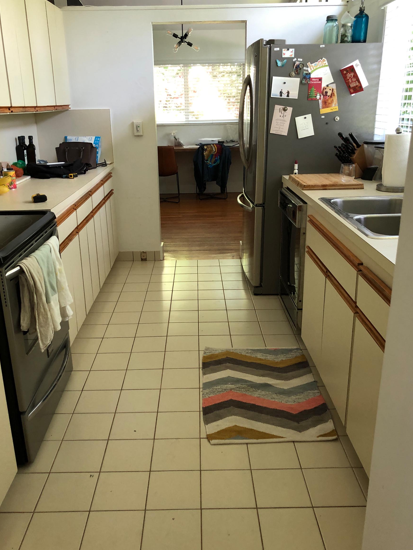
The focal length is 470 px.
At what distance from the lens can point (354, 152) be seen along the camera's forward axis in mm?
3010

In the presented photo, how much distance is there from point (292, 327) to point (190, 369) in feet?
2.65

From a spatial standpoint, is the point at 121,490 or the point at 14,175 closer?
the point at 121,490

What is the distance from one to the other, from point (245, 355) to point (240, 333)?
0.28 metres

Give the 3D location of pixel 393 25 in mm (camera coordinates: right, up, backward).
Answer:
(1147, 1532, -2878)

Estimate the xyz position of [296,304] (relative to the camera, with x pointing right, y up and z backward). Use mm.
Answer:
(543, -179, -2834)

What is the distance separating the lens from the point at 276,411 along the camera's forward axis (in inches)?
84.9

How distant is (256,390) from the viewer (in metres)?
2.32

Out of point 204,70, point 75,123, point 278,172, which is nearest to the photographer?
point 278,172

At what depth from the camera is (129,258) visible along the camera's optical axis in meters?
4.39

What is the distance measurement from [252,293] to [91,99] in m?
2.13

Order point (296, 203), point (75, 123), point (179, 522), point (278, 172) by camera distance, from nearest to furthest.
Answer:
point (179, 522) < point (296, 203) < point (278, 172) < point (75, 123)

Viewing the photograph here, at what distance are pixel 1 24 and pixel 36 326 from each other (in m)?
1.82

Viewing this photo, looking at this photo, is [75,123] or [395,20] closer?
[395,20]

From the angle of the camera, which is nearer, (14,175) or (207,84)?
(14,175)

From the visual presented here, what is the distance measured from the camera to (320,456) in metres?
1.88

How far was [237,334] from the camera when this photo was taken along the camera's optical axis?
2.91 meters

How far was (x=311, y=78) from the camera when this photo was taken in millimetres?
3029

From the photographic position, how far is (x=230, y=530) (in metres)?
1.55

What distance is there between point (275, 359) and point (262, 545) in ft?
3.90

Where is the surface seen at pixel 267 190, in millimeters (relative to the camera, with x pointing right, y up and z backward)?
(428, 594, -3276)

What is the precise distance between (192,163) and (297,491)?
6384 mm

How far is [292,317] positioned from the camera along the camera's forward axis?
2927 mm
